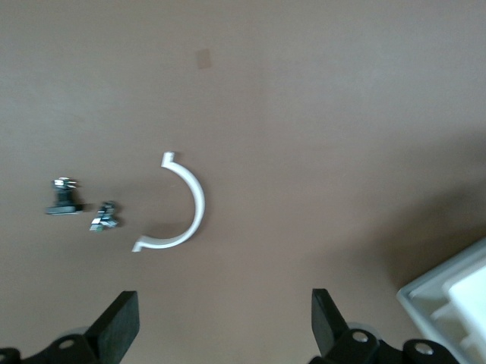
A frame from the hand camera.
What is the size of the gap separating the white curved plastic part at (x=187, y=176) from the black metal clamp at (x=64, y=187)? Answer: 4.4 inches
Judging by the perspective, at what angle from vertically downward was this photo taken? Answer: 11°
